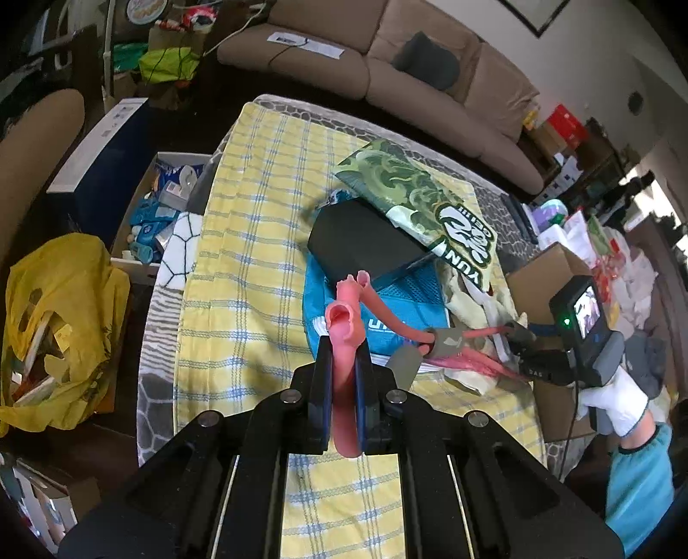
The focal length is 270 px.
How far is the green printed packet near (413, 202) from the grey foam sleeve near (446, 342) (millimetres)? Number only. 146
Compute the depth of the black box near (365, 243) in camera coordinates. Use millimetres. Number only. 240
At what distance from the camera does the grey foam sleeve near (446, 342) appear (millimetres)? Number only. 206
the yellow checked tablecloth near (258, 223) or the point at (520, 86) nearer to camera yellow checked tablecloth near (258, 223)
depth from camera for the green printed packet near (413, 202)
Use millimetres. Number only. 265
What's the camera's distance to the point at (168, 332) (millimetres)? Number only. 205
